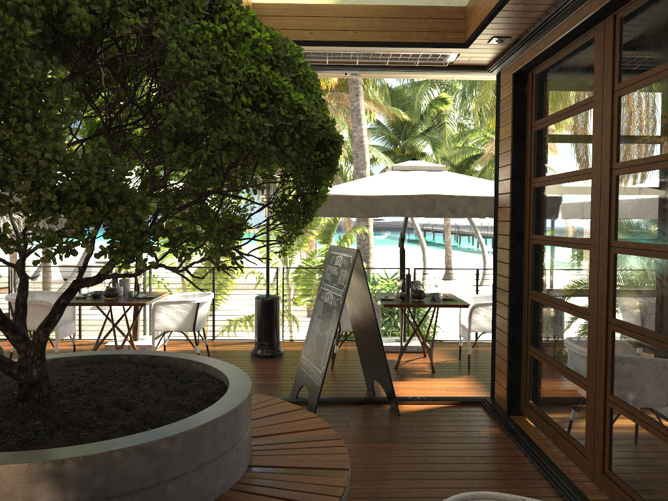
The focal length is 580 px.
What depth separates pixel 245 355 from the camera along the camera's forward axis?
22.6ft

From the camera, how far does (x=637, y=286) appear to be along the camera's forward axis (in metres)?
3.12

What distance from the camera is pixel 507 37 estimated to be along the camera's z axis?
4.22 metres

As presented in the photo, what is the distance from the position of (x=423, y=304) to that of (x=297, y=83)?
4.33 meters

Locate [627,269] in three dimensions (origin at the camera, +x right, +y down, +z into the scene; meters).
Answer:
(1.63, 0.17, 3.22)

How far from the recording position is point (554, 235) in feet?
13.9

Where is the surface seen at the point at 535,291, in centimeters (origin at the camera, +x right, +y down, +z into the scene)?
(159, 41, 457)

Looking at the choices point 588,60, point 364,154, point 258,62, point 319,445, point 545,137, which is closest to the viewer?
point 258,62

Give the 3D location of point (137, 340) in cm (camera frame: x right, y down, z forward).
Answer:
(-246, 126, 724)

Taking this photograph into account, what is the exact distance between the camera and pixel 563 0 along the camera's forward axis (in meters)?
3.44

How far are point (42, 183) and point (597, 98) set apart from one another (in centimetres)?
323

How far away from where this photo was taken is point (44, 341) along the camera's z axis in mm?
2488

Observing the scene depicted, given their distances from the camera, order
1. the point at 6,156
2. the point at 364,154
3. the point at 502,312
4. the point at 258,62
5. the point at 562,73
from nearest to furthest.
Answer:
the point at 6,156 < the point at 258,62 < the point at 562,73 < the point at 502,312 < the point at 364,154

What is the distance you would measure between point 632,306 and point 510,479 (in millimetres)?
1351

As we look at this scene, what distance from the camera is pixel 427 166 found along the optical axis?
627 centimetres

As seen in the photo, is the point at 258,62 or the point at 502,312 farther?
the point at 502,312

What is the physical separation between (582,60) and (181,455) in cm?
339

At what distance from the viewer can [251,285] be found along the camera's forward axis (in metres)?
32.4

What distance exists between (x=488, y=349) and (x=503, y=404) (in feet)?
8.08

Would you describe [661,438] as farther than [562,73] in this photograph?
No

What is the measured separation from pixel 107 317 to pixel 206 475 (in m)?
4.71

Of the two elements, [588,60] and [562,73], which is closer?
[588,60]

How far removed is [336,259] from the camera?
509cm
